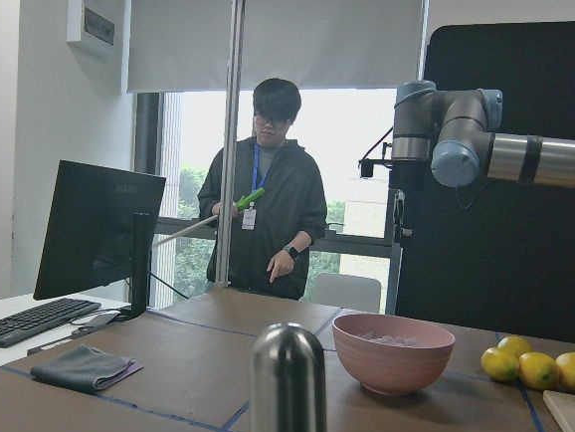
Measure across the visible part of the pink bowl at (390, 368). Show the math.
Actual size ~ 16.7 cm
Opposite edges: (335, 344), (445, 365)
Apparent size = sqrt((445 - 335)**2 + (365 - 344)**2) = 112 px
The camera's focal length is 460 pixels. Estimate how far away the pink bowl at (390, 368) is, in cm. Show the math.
Depth = focal length * actual size / apparent size = 460 * 16.7 / 112 = 68.6 cm
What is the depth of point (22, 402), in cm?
62.6
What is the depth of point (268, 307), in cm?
128.3
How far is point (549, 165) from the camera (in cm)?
73.3
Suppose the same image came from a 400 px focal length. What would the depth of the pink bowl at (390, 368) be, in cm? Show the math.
Depth = focal length * actual size / apparent size = 400 * 16.7 / 112 = 59.6 cm
